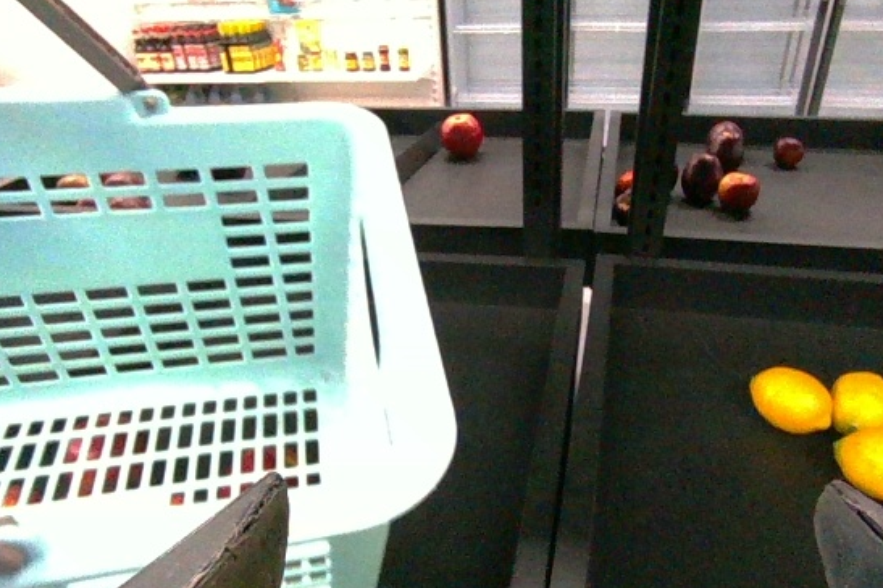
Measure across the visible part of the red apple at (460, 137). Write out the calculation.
Actual size ≈ 9.9 cm
Endpoints: (439, 137), (483, 137)
Apparent size = 483 − 439 = 44 px
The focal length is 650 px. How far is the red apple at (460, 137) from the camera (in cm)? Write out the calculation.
Depth = focal length × actual size ÷ apparent size = 650 × 9.9 ÷ 44 = 146.2 cm
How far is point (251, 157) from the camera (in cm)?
37.7
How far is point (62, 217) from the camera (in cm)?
37.7
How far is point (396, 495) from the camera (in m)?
0.19
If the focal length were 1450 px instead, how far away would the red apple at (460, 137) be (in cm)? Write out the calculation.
Depth = focal length × actual size ÷ apparent size = 1450 × 9.9 ÷ 44 = 326.2 cm
